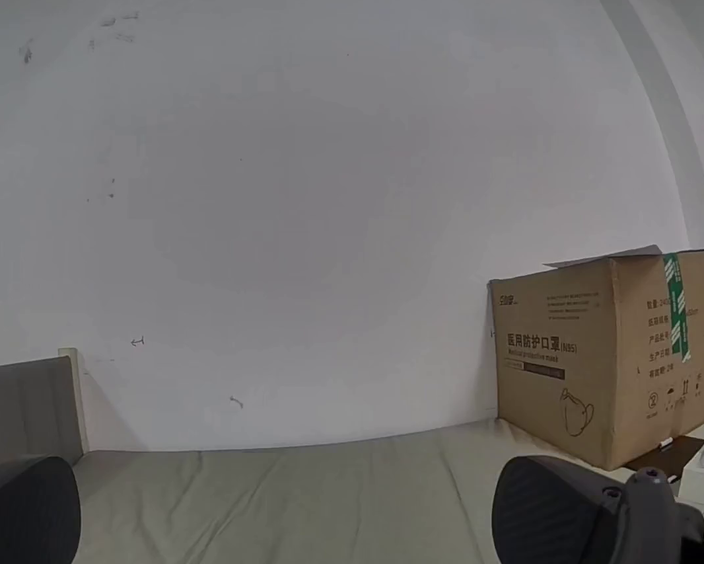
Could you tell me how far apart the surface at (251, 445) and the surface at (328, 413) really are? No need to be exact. 0.3 m
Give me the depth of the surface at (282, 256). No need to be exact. 1.2 m
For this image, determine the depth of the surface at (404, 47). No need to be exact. 1.4 m
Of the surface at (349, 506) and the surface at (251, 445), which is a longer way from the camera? the surface at (251, 445)
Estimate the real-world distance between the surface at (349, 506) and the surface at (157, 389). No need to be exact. 0.8 m
